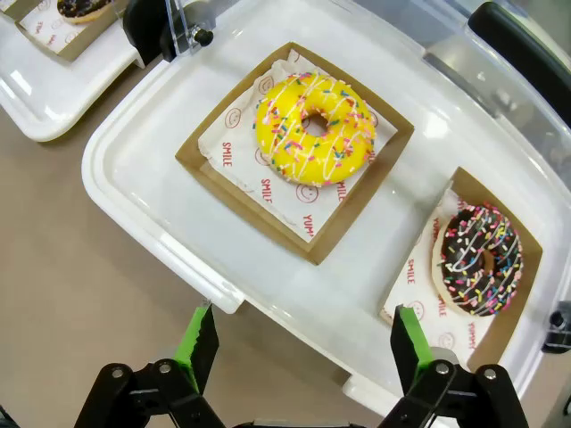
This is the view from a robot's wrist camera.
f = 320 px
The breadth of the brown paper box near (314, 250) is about 13 cm.
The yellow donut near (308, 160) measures 9 cm across.
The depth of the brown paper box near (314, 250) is 24 cm.
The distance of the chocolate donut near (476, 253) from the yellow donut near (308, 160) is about 15 cm.
